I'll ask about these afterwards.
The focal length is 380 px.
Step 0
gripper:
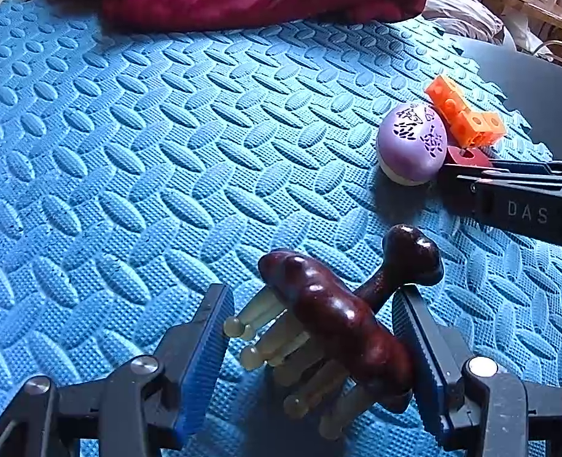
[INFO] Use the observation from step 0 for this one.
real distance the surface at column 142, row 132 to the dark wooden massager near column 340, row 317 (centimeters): 15.6
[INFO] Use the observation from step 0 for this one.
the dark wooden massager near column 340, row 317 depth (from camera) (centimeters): 9.3
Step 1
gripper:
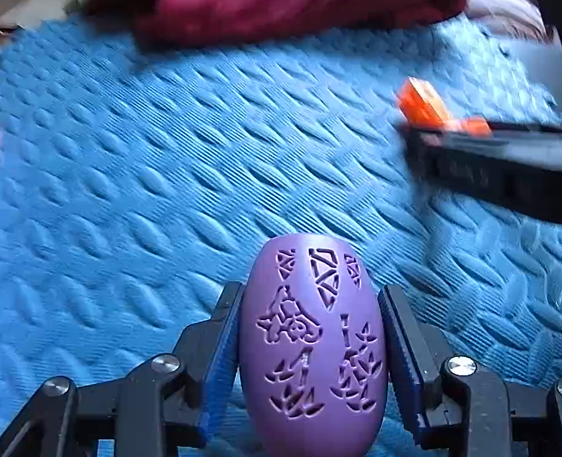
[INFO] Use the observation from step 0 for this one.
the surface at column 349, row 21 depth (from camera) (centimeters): 32.1
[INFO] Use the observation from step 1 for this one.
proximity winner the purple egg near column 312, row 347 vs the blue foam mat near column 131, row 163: purple egg
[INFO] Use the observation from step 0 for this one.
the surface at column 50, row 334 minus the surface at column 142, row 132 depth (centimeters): -7.1
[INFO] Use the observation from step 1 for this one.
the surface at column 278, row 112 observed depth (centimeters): 22.6
